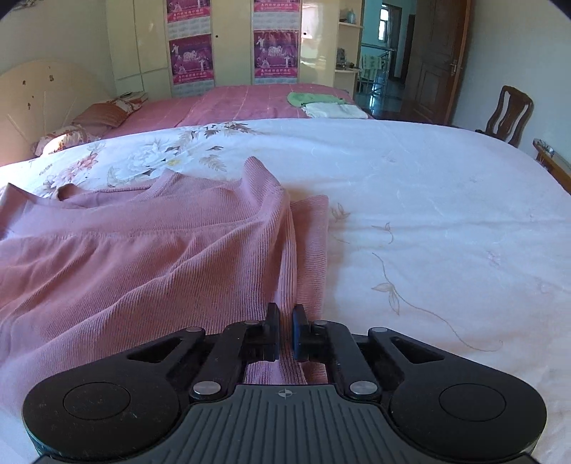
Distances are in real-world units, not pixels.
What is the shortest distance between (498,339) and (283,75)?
8.135 ft

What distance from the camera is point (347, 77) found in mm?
2295

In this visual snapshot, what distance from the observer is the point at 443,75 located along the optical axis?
1.95m

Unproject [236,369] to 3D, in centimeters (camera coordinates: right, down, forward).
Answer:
(-1.3, 3.3, 6.5)

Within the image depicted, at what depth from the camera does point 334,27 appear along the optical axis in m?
1.73

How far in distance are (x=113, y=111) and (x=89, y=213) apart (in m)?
1.67

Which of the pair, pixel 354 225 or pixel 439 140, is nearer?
pixel 354 225

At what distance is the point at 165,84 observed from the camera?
6.339 ft

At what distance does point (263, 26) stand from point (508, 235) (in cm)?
239.3

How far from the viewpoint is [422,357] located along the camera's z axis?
0.07m

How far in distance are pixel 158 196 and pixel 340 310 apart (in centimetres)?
21.9

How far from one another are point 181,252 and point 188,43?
2.45 m

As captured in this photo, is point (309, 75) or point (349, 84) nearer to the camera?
point (309, 75)

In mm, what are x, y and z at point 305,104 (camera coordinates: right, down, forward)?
(101, -726, 1224)

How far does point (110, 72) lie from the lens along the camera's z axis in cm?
167.5

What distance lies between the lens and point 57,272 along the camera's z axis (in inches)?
6.18

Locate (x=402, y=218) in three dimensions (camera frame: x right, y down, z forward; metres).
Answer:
(0.113, -0.027, 0.241)

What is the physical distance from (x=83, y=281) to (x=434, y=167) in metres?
0.41

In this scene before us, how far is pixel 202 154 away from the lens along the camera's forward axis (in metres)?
0.33

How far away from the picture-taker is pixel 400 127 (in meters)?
0.41

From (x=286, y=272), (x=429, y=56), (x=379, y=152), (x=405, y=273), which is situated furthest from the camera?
(x=429, y=56)

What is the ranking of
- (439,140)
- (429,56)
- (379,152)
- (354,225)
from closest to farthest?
(354,225) → (379,152) → (439,140) → (429,56)

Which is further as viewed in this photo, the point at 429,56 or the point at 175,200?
the point at 429,56
